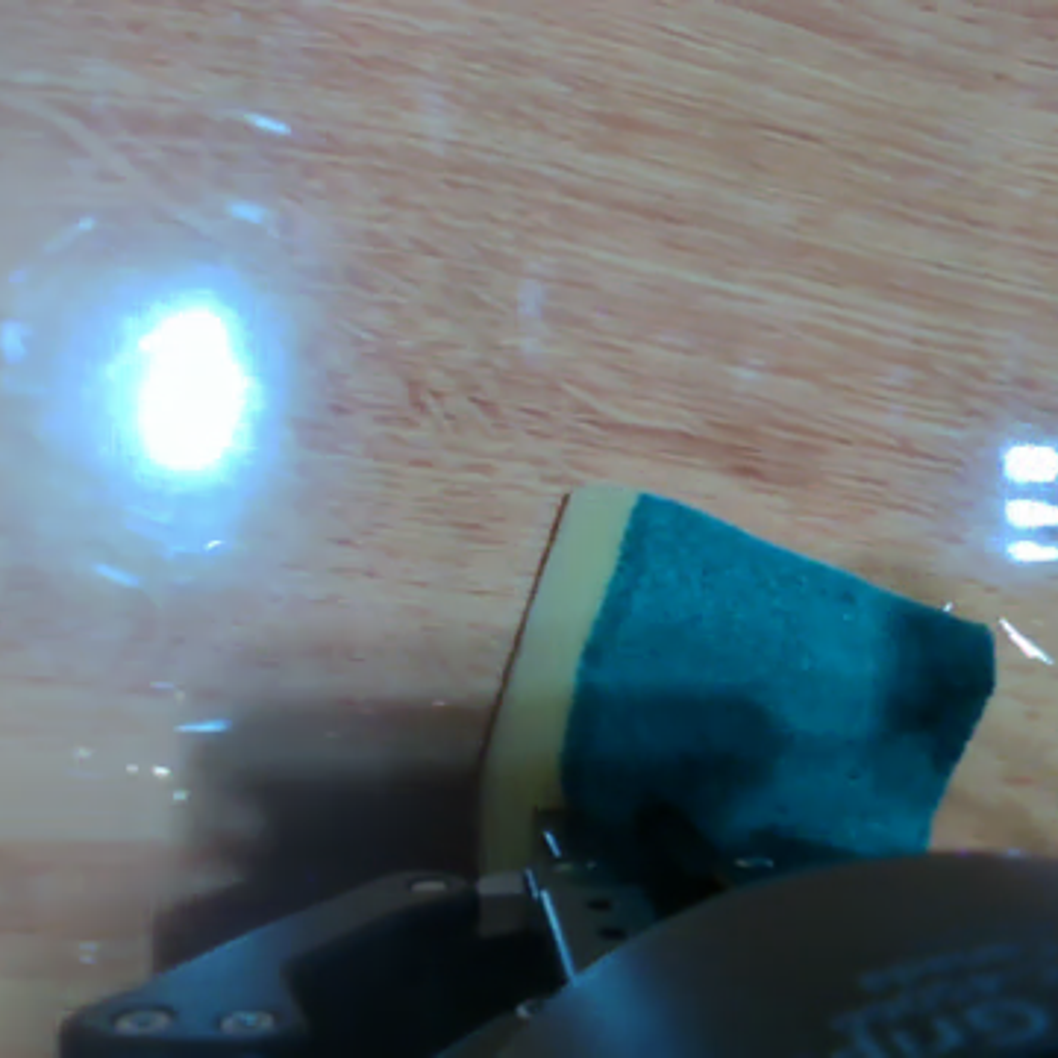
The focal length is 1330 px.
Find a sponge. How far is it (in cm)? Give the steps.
Pixel: (742, 692)
Edge pixels: (511, 664), (935, 805)
Span in the image = √((935 - 511)² + (805 - 664)²) = 447 px
Actual span ≈ 7.6 cm
Distance from the camera = focal length · actual span / span in the image = 1330 · 7.6 / 447 = 22.6 cm
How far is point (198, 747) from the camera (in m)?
0.232
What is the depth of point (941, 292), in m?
0.253
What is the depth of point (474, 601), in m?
0.239
